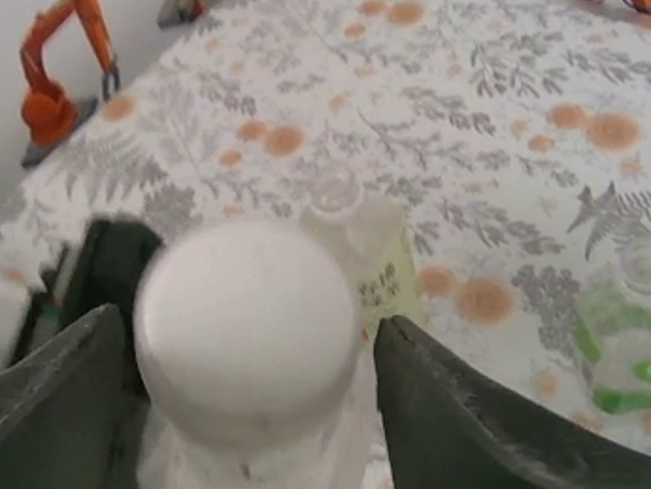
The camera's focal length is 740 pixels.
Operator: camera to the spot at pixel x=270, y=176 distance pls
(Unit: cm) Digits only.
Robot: 70.6
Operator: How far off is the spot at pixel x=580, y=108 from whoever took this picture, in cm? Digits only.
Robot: 67.1
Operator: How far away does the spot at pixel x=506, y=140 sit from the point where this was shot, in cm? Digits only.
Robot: 66.8
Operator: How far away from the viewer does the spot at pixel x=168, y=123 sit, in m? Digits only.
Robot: 0.786
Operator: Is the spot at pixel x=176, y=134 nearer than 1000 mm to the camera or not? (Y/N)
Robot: Y.
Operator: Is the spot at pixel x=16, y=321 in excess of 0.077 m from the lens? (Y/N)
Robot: Y.
